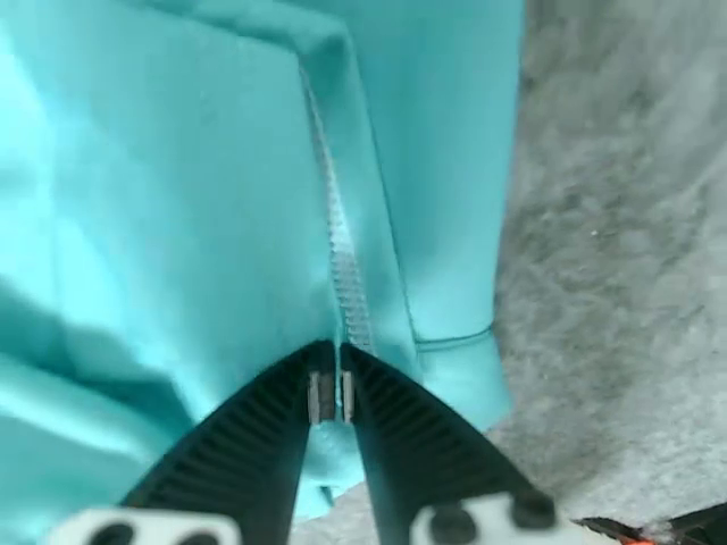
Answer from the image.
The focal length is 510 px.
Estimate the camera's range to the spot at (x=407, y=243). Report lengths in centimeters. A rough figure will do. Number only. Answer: 13
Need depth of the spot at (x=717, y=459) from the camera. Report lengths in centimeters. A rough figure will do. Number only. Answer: 23
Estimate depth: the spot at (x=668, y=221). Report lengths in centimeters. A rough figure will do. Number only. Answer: 14
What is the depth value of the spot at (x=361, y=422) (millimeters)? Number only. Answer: 111
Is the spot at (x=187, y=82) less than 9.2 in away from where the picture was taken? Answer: yes
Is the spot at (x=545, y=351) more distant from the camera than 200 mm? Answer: no
